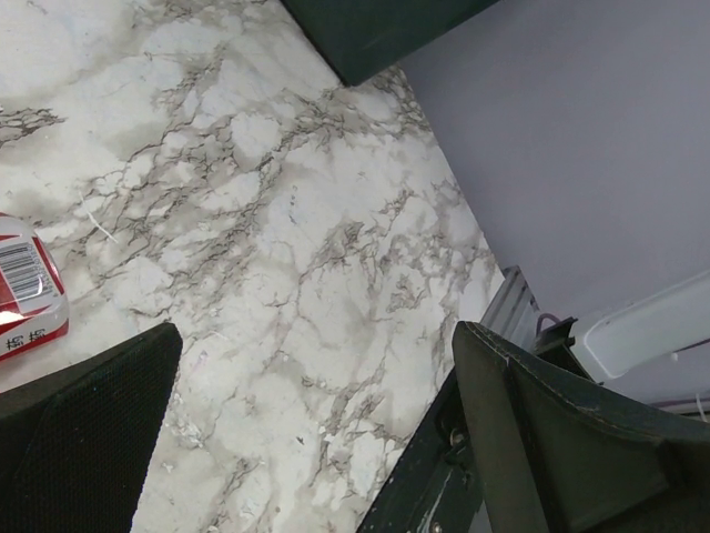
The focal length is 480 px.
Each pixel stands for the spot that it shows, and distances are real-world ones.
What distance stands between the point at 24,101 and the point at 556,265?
753mm

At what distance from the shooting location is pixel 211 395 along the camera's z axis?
0.329m

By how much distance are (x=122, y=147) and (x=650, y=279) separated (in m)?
0.748

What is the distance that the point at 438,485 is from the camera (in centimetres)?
49.1

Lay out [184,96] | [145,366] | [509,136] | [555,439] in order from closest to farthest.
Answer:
[555,439], [145,366], [184,96], [509,136]

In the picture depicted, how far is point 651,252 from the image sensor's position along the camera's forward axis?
0.730m

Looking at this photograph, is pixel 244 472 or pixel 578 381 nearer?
pixel 578 381

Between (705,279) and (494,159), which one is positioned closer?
(705,279)

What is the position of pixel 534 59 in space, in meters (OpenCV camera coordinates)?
(0.256, -0.297, 0.698)

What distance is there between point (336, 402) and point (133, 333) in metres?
0.190

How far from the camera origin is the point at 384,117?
65.3 cm

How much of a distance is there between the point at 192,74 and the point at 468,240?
47.4cm

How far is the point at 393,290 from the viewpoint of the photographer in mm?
540

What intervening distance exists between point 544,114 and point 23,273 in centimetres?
70.8

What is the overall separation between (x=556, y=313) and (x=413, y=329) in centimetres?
39.0

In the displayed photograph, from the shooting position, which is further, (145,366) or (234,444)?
(234,444)

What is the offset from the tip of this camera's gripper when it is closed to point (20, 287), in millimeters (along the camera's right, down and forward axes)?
(-132, -12, 52)

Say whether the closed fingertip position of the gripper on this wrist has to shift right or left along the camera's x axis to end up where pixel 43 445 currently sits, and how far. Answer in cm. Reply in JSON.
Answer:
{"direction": "left", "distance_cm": 3.9}

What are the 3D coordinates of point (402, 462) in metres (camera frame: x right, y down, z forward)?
(0.045, 0.189, 0.463)

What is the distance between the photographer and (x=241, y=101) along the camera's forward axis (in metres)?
0.446

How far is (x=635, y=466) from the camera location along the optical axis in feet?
0.210

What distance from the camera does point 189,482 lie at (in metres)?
0.299

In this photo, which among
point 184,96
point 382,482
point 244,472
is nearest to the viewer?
point 244,472

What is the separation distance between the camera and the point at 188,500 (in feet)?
0.966

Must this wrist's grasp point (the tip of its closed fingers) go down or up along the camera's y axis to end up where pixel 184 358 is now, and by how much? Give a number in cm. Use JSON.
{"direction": "down", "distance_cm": 4.2}

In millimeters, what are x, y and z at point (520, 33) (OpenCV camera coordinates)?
(236, -331, 694)

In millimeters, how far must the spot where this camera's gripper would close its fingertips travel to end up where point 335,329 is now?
303
